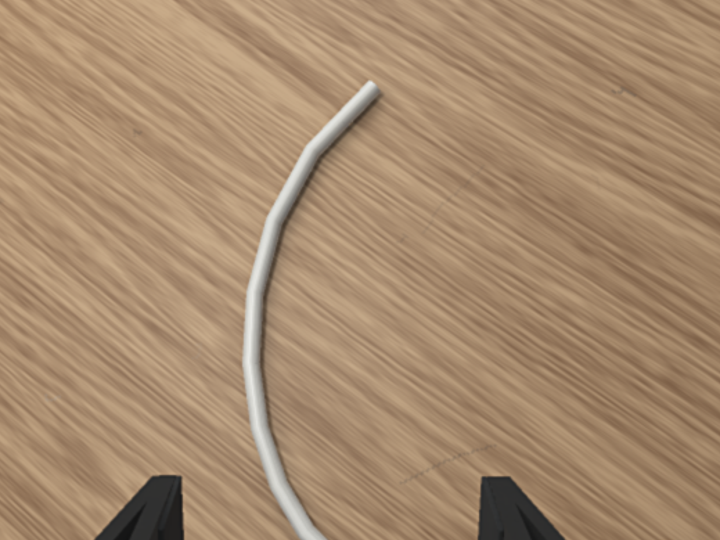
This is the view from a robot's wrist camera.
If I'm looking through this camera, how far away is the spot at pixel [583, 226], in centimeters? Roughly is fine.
26 cm
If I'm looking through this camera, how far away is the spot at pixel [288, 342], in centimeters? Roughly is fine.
26 cm
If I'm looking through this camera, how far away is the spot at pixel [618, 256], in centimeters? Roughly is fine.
25 cm
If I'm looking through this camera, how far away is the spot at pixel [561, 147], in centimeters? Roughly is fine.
26 cm
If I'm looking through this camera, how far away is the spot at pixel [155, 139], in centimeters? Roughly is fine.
28 cm
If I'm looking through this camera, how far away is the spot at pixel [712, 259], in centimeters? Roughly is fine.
25 cm
